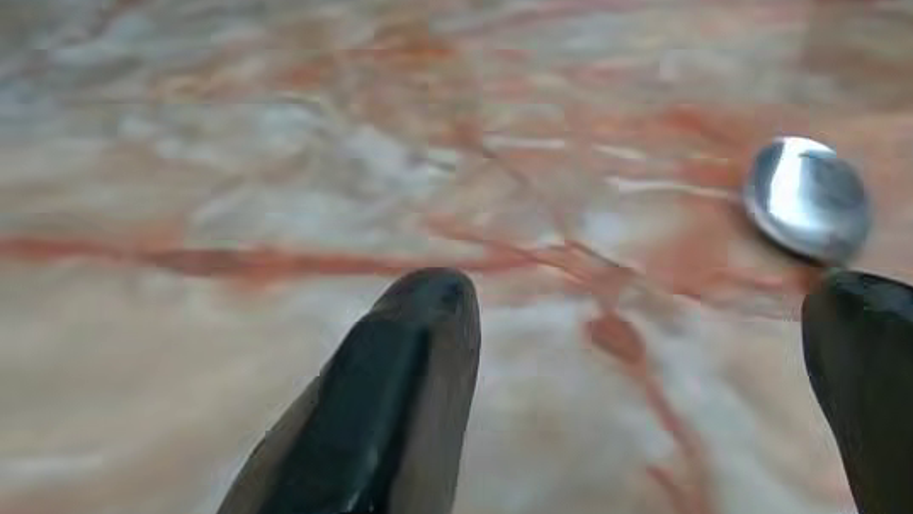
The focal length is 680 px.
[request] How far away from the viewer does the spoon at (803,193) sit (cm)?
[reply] 22.3
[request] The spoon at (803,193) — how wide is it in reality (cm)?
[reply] 4.1
